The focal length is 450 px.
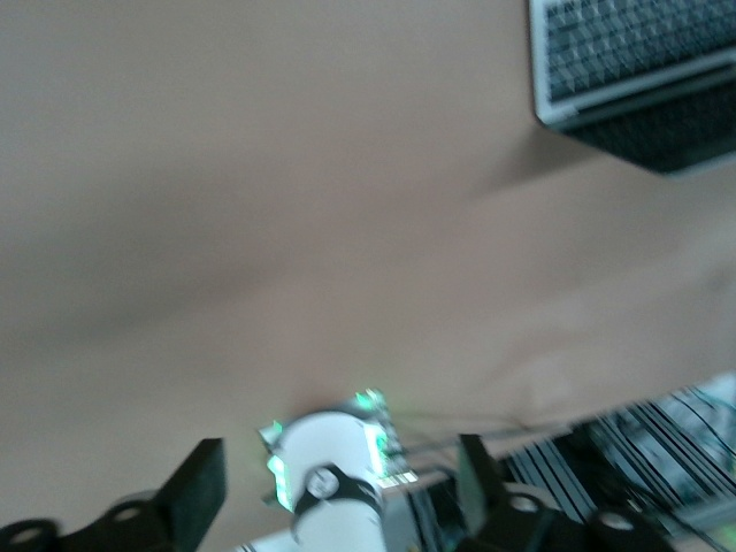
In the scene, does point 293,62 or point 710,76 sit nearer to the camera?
point 293,62

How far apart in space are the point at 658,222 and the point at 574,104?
24.1 centimetres

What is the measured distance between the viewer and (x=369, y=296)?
59.6 cm

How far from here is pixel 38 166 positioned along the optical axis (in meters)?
0.444

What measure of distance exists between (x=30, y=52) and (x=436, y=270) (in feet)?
1.581

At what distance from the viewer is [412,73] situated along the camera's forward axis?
473 millimetres

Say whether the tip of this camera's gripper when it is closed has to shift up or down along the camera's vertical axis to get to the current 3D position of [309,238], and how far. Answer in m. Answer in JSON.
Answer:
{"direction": "up", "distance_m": 0.113}

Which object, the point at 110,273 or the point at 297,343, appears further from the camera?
the point at 297,343

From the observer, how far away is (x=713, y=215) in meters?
0.648

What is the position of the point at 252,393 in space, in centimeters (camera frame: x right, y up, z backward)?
(-17.0, -16.1, -63.5)

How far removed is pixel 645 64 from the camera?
0.515 m

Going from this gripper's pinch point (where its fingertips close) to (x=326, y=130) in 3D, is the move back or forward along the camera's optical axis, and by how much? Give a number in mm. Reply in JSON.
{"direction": "forward", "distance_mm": 320}

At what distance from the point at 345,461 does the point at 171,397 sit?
258 millimetres

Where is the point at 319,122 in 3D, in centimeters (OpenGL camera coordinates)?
(-5.6, 17.1, -47.9)

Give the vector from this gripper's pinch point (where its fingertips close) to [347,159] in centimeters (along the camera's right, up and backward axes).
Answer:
(-1.6, 20.0, -33.9)

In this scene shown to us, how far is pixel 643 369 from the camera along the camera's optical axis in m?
0.784

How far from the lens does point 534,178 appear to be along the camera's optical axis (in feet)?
1.845

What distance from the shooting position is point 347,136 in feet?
1.612

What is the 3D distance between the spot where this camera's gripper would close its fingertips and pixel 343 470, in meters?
0.497

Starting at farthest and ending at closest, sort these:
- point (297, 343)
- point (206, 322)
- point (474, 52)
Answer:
1. point (297, 343)
2. point (206, 322)
3. point (474, 52)

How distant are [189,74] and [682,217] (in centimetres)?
67.1

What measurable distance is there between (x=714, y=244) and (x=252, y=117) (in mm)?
693

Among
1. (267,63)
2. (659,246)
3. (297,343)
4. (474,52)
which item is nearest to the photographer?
(267,63)

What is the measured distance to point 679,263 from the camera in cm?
68.1

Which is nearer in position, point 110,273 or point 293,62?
point 293,62

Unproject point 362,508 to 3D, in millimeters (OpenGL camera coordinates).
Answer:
(-11, -297, -577)

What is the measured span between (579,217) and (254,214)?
1.399 ft
